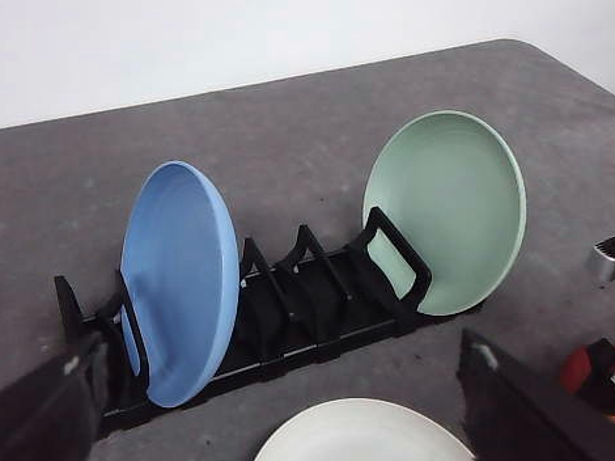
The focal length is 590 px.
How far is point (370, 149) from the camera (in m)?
0.834
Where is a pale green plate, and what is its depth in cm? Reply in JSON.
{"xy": [445, 178], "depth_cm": 60.6}
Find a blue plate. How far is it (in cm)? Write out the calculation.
Position in the image: (181, 248)
Endpoints: (159, 167), (206, 383)
Apparent size = √((206 - 159)² + (383 - 167)²) = 221 px
True size ≈ 19.0 cm
Distance = focal length × true size / apparent size = 590 × 19.0 / 221 = 50.7 cm
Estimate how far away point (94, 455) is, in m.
0.483
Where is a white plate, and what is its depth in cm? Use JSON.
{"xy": [359, 460], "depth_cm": 49.0}
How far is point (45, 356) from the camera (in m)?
0.547
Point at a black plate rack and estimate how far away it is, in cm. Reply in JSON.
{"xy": [312, 307], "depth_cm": 57.8}
